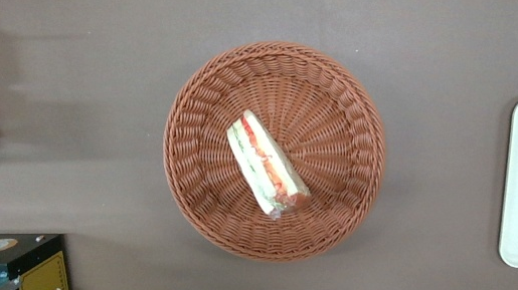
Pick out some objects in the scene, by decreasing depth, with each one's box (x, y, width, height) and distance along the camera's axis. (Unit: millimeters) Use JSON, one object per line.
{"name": "brown wicker basket", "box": [164, 42, 220, 219], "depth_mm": 550}
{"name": "wrapped sandwich", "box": [227, 110, 83, 109], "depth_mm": 457}

